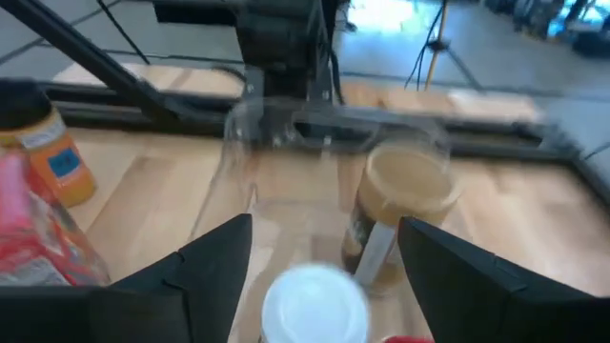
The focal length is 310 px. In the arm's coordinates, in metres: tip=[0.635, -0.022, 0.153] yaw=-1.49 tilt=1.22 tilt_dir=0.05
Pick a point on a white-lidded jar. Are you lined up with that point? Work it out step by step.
White-lidded jar: at (315, 304)
Spot straight below the gripper: (319, 285)
Offset right in the image: about -0.002 m
Offset up in the image: about -0.008 m
Image right, in the arm's axes = (cos(yaw), sin(yaw)) = (cos(-1.49), sin(-1.49)) = (0.081, -0.997)
Image up, in the arm's axes = (-sin(yaw), cos(yaw)) = (0.997, 0.081)
Move = offset right * image right + offset up * image up = -0.002 * (0.081, -0.997) + (-0.008) * (0.997, 0.081) = (-0.008, 0.001) m
Goal = tip + move = (0.635, -0.022) + (-0.008, 0.001) = (0.627, -0.021) m
Length of the move = sqrt((-0.008)^2 + 0.001^2) = 0.008 m
Lined up (within 0.02 m)? 0.008 < 0.02, so yes
